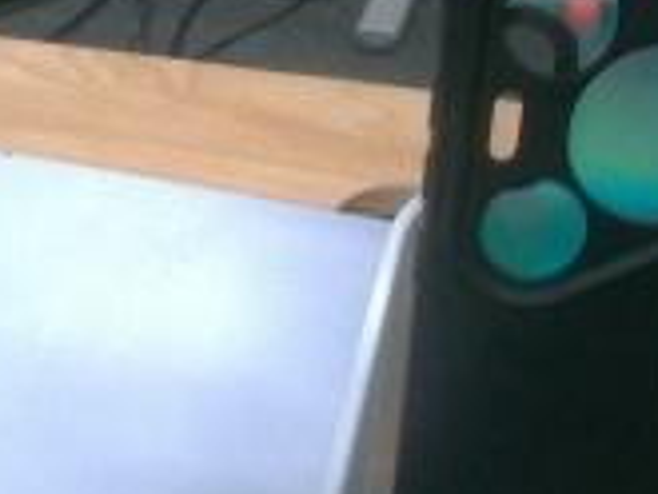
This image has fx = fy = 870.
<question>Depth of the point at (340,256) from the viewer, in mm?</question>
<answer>289 millimeters.</answer>
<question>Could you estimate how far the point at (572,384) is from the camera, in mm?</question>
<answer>161 millimeters.</answer>
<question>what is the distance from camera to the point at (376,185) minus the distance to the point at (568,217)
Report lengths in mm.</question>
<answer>186 millimeters.</answer>
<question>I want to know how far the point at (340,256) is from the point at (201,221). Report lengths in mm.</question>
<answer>51 millimeters.</answer>
